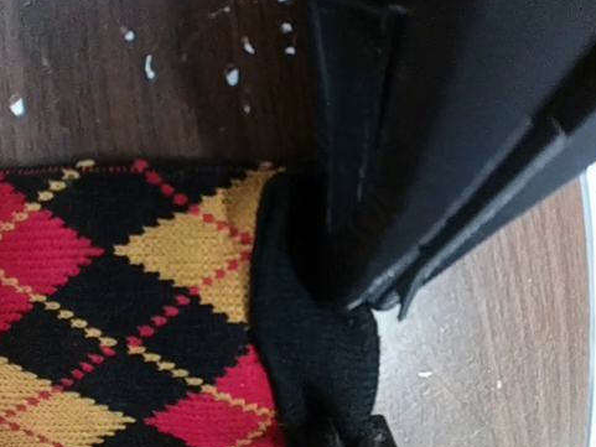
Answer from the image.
(1) In three-dimensional space, how far apart are pixel (1, 261) and pixel (91, 149)?
Solution: I'd say 1.2 inches.
(2) Could you estimate how far pixel (53, 399) is from the camera?
Solution: Depth: 2.9 inches.
(3) So how far is pixel (86, 76) from pixel (404, 99)?
Solution: Roughly 2.7 inches in a straight line.
(4) How far are pixel (465, 244) and pixel (57, 230) from each other?
Solution: It comes to 3.0 inches.
(5) Depth reading at pixel (86, 76)?
Solution: I'd say 3.1 inches.
(6) What is the depth value of pixel (404, 99)?
Solution: It's 1.7 inches away.
